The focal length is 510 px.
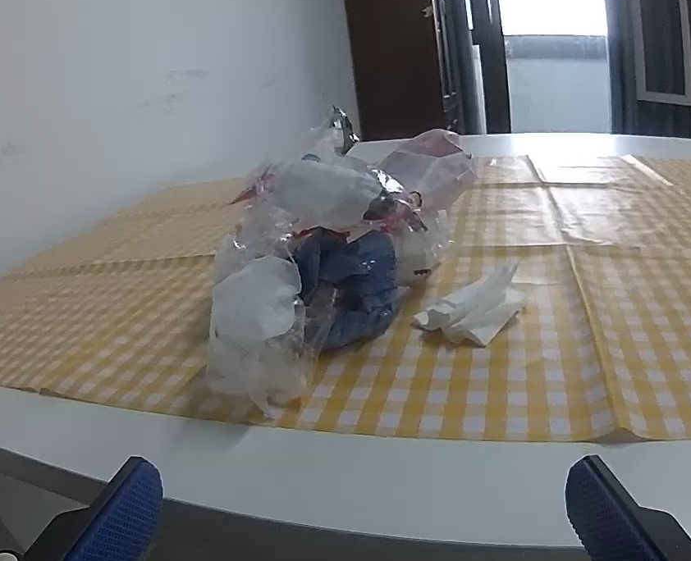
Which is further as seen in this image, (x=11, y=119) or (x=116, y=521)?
(x=11, y=119)

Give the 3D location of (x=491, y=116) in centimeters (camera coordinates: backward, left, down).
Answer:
(-343.6, -103.7, -120.9)

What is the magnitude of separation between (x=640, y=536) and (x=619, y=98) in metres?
3.63

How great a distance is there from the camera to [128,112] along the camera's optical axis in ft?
3.33

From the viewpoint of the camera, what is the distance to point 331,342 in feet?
1.01

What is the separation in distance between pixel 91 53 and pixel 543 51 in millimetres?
3286

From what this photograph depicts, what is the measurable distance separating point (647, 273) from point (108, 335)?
44.0 centimetres

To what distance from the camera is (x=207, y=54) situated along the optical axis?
1294mm

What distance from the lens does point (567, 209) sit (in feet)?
1.74

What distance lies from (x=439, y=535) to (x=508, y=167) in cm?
70.7

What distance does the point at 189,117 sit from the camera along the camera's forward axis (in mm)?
1240

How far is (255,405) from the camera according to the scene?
26.5 cm

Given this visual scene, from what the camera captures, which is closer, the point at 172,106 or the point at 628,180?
the point at 628,180

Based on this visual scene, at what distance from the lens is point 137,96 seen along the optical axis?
104.3 centimetres

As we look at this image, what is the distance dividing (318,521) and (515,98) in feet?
12.46

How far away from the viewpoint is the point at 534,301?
1.095 feet

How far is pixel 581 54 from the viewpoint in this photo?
313.3cm

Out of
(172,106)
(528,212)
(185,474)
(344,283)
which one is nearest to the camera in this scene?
(185,474)

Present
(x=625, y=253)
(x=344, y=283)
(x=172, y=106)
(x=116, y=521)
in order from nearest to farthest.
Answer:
(x=116, y=521), (x=344, y=283), (x=625, y=253), (x=172, y=106)

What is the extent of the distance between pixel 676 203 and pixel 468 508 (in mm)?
526

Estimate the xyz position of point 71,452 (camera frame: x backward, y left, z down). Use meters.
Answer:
(-0.242, 0.155, 0.092)

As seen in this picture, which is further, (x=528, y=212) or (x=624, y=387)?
(x=528, y=212)

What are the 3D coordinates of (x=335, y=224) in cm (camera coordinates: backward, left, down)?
(-31.2, 0.6, -3.5)
